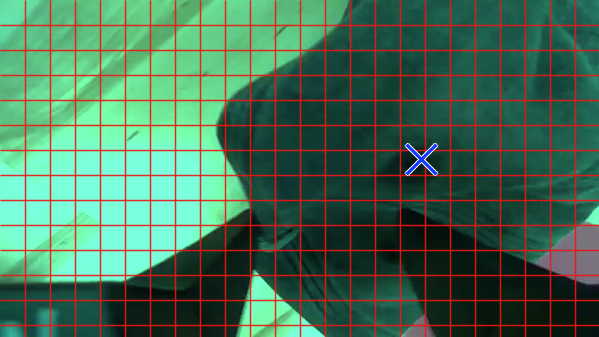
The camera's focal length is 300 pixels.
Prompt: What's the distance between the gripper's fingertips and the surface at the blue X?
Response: roughly 0.044 m

